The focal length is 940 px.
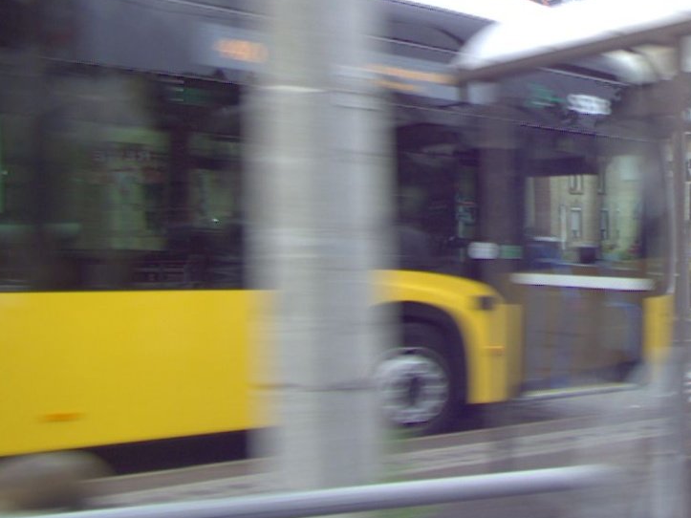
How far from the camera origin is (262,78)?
370cm

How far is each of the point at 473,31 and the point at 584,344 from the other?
3.81 meters

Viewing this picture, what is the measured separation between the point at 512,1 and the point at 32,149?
8.91 feet

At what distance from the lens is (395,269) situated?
364 centimetres

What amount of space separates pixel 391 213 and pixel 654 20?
1.37 metres

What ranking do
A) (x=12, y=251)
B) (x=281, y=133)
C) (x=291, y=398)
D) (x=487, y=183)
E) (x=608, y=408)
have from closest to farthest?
(x=281, y=133) → (x=487, y=183) → (x=12, y=251) → (x=291, y=398) → (x=608, y=408)

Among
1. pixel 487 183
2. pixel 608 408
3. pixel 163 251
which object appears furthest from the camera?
pixel 608 408

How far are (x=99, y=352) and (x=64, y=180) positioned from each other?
0.93 m

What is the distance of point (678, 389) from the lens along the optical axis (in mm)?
3886

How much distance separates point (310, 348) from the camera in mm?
3638

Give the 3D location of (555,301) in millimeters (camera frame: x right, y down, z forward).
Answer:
(1904, 371, 8462)

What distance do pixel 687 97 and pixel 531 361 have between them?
398 centimetres

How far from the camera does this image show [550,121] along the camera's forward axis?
883cm

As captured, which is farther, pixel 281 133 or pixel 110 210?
pixel 110 210

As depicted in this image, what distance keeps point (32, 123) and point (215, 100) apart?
2265mm

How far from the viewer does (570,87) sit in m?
7.33

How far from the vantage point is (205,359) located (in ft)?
19.7

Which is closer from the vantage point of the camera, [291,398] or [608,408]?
[291,398]

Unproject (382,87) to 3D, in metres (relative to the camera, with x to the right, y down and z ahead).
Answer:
(0.15, -0.64, 3.72)

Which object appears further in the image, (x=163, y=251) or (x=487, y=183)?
(x=163, y=251)

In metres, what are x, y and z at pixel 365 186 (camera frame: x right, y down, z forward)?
(0.09, -0.27, 3.76)

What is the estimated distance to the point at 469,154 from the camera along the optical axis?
5.07 meters

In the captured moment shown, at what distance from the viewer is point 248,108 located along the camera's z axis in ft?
12.2
